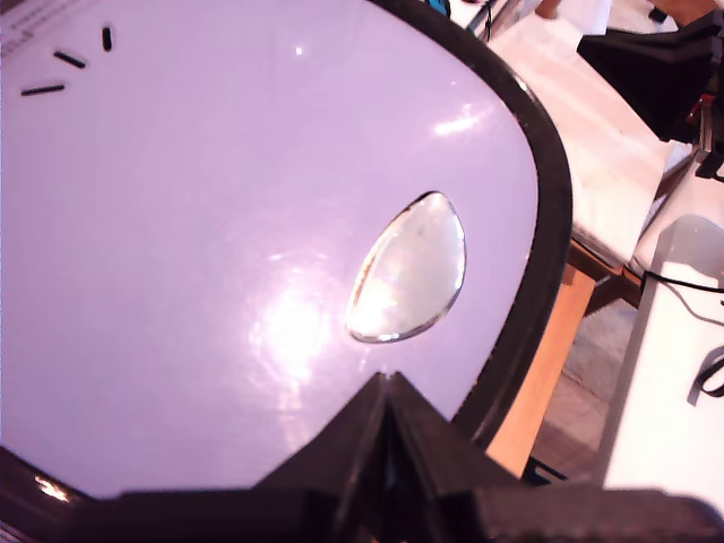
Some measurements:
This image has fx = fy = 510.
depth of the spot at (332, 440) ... 95 mm
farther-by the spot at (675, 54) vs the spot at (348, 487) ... 237 mm
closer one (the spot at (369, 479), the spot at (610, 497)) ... The spot at (610, 497)
